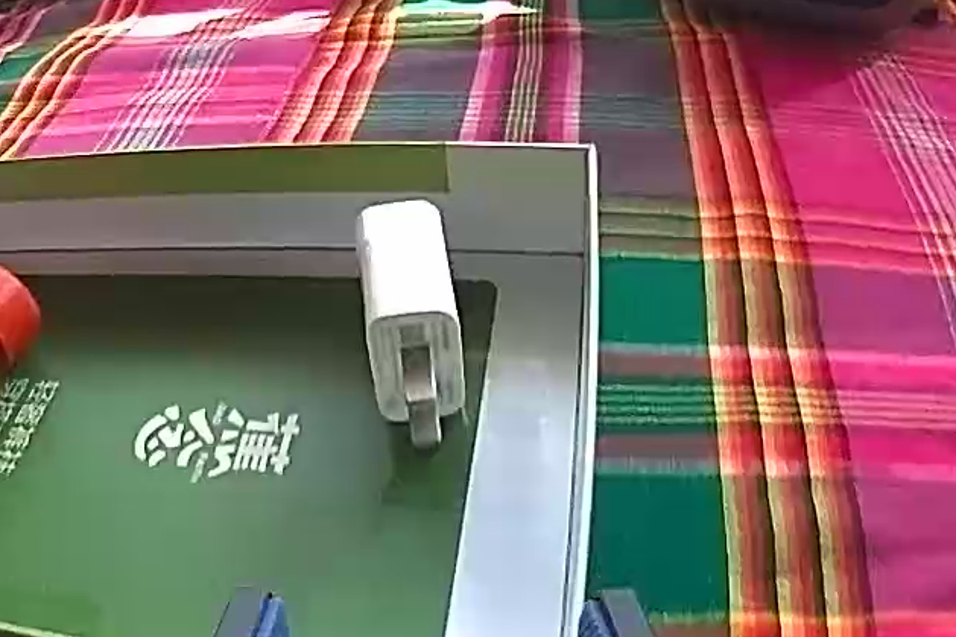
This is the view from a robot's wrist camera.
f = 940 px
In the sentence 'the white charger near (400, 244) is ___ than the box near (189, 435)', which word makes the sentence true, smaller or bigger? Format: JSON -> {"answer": "smaller"}
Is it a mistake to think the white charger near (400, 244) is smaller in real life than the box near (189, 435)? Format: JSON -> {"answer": "no"}
